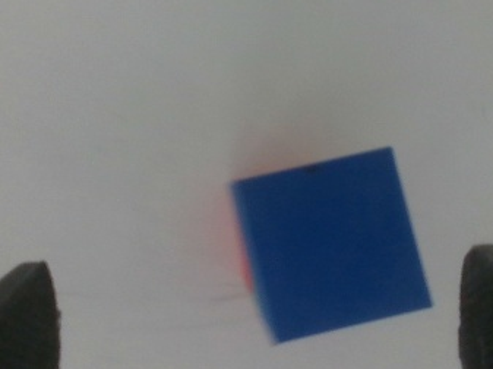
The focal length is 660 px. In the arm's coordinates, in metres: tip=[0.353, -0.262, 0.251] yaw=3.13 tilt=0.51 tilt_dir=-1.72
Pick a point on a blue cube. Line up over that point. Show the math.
Blue cube: at (331, 249)
Spot straight below the gripper: (231, 247)
Offset right in the image ≈ 0.030 m
Offset up in the image ≈ 0.002 m
Image right, in the arm's axes = (cos(yaw), sin(yaw)) = (cos(3.13), sin(3.13)) = (-1.000, 0.012)
Image up, in the arm's axes = (-sin(yaw), cos(yaw)) = (-0.012, -1.000)
Move = offset right × image right + offset up × image up = 0.030 × (-1.000, 0.012) + 0.002 × (-0.012, -1.000) = (-0.030, -0.002) m
Goal = tip + move = (0.353, -0.262) + (-0.030, -0.002) = (0.323, -0.264) m
Distance to move = √((-0.030)² + (-0.002)²) = 0.030 m
Lined up to begin with (within 0.02 m)? 0.030 ≥ 0.02, so no
